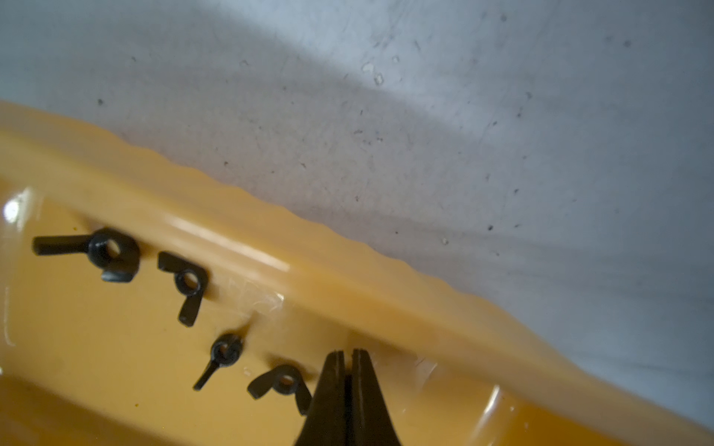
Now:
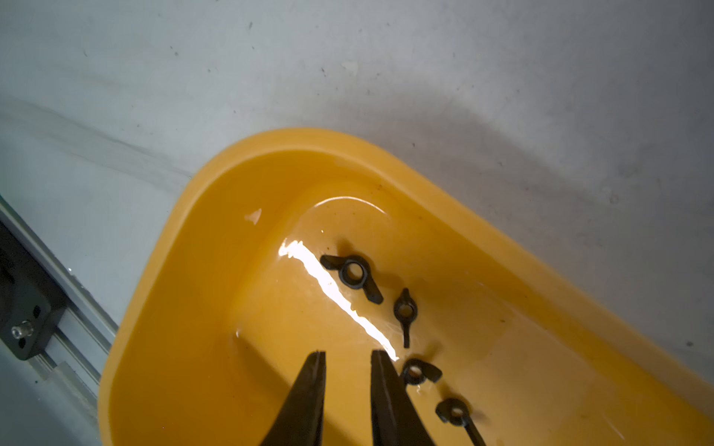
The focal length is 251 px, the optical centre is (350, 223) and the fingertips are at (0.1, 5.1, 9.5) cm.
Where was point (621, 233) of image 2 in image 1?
[397, 120]
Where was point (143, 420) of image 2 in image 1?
out of view
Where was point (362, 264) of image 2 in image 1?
[114, 238]
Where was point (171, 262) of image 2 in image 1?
out of view
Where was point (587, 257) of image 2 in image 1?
[371, 158]
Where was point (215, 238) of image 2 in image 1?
out of view
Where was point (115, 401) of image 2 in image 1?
out of view
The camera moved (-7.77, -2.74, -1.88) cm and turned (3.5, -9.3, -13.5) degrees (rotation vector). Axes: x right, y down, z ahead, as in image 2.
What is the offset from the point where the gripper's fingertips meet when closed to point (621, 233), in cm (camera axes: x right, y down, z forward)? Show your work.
Match in image 1: (397, 120)
Lens distortion: small
Corrected for the turn = (397, 120) rotated by (-3.5, 9.3, 13.5) degrees = (461, 151)
Disparity in x = 461 − 621 = -160 px
Pixels from centre = 461 − 350 = 111 px
Depth = (focal length × move right − pixels from centre × move ahead) ÷ disparity = (251 × (-7.77) − 111 × (-1.88)) ÷ (-160) = (-1950.27 − (-208.68)) ÷ (-160) = -1741.59 ÷ (-160) = 10.9 cm
Right of the camera = (x − centre x) × depth ÷ focal length = (621 − 350) × 10.9 ÷ 251 = 11.8 cm
Down from the camera = (y − centre y) × depth ÷ focal length = (233 − 223) × 10.9 ÷ 251 = 0.4 cm
From the fingertips = (right, down, depth) − fingertips = (11.8, 0.4, 10.9) − (0.1, 5.1, 9.5) = (11.7, -4.7, 1.4) cm
Is that point where the fingertips would close? no
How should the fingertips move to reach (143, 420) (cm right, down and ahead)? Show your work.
Match in image 1: out of view, so can't triangulate
Estimated depth ≈ 10.5 cm
Right of the camera ≈ -8.7 cm
Down from the camera ≈ 7.7 cm
From the fingertips = (right, down, depth) − fingertips = (-8.7, 7.7, 10.5) − (0.1, 5.1, 9.5) = (-8.8, 2.6, 1.0) cm
Is that point where the fingertips would close? no
